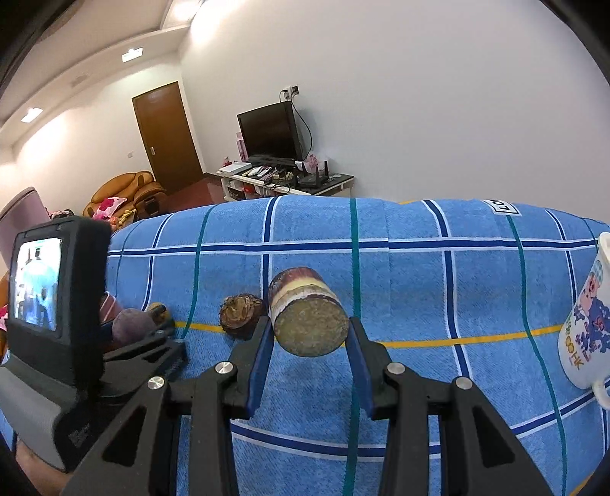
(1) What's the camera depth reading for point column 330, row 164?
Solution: 151.2 cm
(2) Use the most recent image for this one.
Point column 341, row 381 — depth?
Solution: 14.2 cm
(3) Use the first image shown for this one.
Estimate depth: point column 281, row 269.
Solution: 20.2 cm
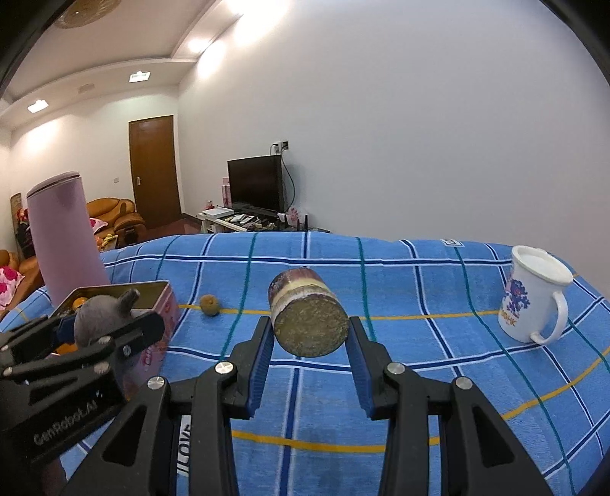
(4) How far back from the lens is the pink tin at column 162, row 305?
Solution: 22.8 cm
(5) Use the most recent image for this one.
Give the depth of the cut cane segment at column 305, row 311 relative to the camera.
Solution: 10.4 cm
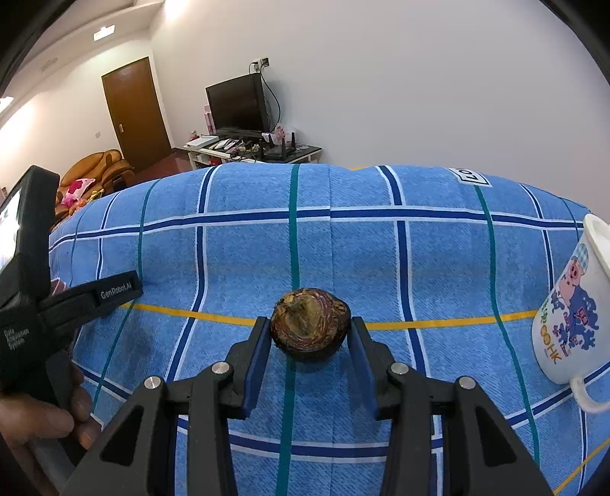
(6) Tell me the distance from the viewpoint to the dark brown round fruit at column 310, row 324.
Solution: 10.2 cm
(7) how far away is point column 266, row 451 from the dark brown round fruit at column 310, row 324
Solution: 7.8 cm
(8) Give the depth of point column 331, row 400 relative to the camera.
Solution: 11.5 cm
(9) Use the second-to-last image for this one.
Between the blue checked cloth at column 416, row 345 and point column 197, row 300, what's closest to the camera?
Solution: the blue checked cloth at column 416, row 345
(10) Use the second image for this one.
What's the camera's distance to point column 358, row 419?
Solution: 15.1 cm
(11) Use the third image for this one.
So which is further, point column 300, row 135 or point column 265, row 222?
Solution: point column 300, row 135
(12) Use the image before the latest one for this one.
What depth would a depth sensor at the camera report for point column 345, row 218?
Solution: 153.0 cm
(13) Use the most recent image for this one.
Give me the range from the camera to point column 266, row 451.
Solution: 9.5 cm
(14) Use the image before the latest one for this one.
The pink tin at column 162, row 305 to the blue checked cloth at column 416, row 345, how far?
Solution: 28.6 cm
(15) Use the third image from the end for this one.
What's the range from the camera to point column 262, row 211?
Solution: 22.3 cm
